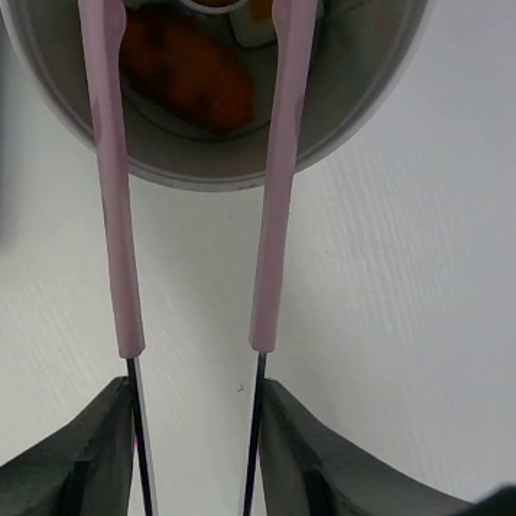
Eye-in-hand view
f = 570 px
**Question:** How far must the arm move sideways so the gripper is aligned with the food at (172, 64)?
**Answer:** left: 10 mm

**Question:** How far away does the food at (172, 64) sit from the point where this was shot?
A: 243 mm
B: 446 mm
**Answer:** A: 243 mm

